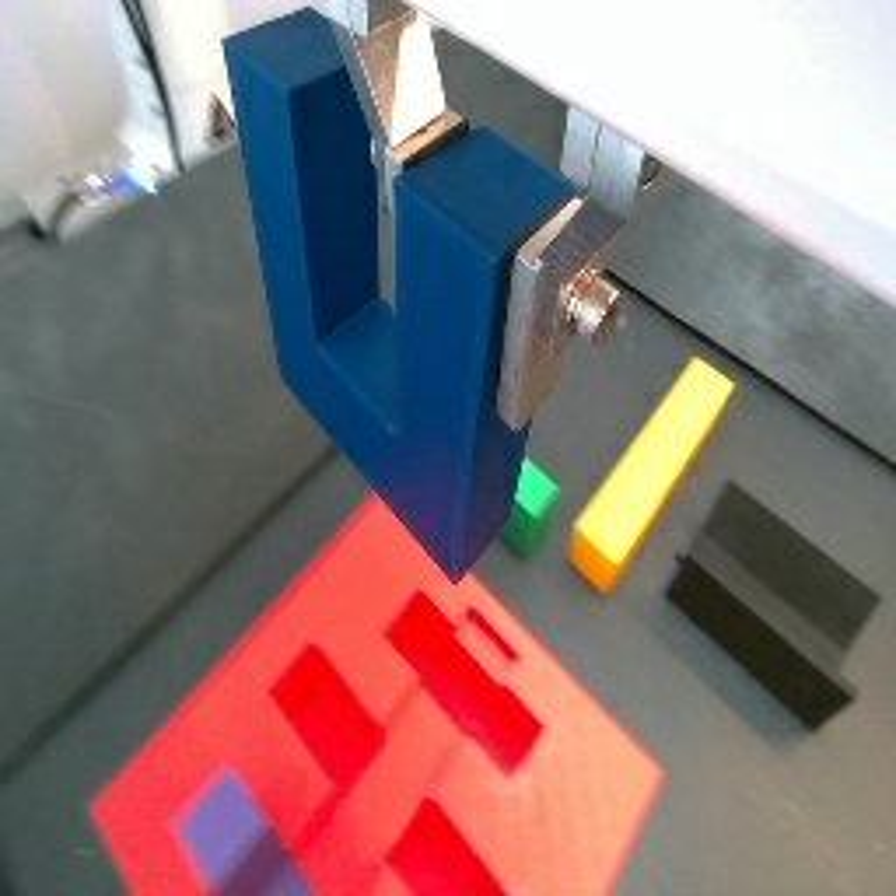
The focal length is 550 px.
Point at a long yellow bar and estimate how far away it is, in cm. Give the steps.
Location: (610, 526)
Opposite edges: (581, 573), (711, 370)
Apparent size = sqrt((711 - 581)^2 + (573 - 370)^2) = 241 px
Actual size ≈ 20.1 cm
Distance from the camera = focal length * actual size / apparent size = 550 * 20.1 / 241 = 45.9 cm
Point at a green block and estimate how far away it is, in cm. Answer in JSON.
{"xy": [530, 523], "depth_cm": 42.0}
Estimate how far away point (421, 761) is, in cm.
32.6
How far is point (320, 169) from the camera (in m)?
0.16
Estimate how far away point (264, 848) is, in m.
0.26
